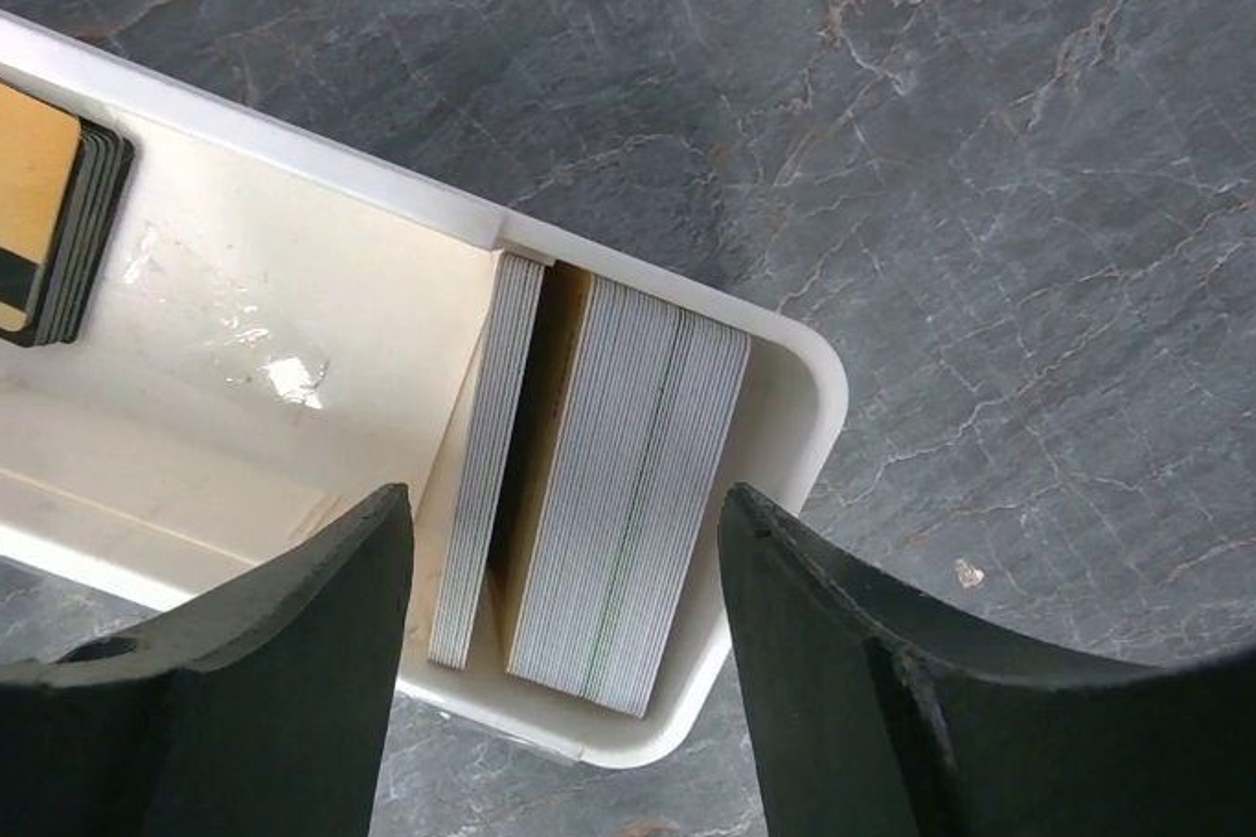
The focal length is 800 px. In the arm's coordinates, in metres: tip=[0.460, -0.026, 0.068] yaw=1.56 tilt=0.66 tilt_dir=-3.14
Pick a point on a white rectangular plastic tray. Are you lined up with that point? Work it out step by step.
White rectangular plastic tray: pixel (258, 140)
Going straight down, the gripper lands at: (565, 491)
Error right in the image ~ -0.051 m
Error up in the image ~ 0.064 m
Image right, in the arm's axes = (cos(yaw), sin(yaw)) = (cos(1.56), sin(1.56)) = (0.011, 1.000)
Image up, in the arm's axes = (-sin(yaw), cos(yaw)) = (-1.000, 0.011)
Move = error right * image right + error up * image up = -0.051 * (0.011, 1.000) + 0.064 * (-1.000, 0.011) = (-0.065, -0.050) m
Goal = tip + move = (0.460, -0.026) + (-0.065, -0.050) = (0.395, -0.076) m
Distance to move = sqrt((-0.065)**2 + (-0.050)**2) = 0.082 m
Lined up (within 0.02 m)? 0.082 >= 0.02, so no
